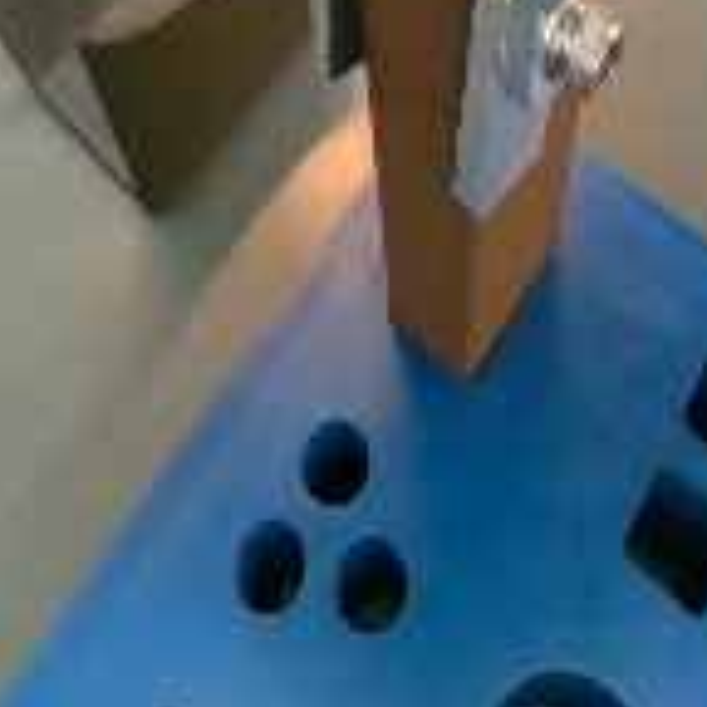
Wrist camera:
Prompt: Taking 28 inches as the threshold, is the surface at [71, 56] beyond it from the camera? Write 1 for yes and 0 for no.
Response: 0

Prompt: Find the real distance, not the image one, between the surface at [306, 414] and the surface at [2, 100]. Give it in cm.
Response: 20.6

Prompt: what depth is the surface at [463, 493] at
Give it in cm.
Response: 20.6

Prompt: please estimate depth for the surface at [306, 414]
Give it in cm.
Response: 21.7

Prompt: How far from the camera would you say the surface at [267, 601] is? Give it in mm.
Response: 230

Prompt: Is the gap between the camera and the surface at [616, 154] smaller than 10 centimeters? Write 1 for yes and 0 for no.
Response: 0

